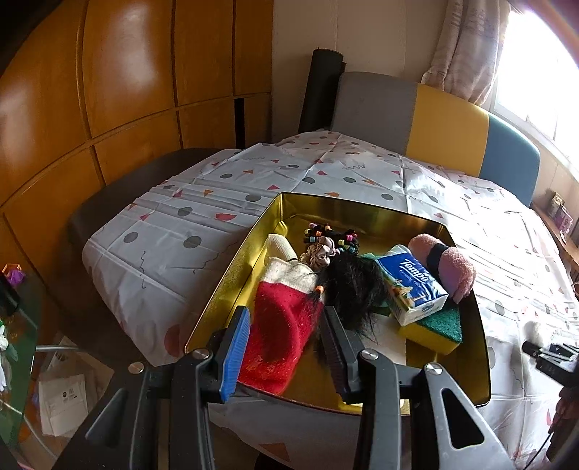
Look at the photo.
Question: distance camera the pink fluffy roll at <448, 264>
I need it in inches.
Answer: About 7.9 in

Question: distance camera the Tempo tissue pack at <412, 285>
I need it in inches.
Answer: About 6.9 in

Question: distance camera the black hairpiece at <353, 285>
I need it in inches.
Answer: About 7.6 in

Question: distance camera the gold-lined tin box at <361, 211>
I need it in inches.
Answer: About 12.7 in

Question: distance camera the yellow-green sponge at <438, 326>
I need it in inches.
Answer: About 6.7 in

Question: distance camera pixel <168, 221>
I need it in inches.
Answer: About 14.4 in

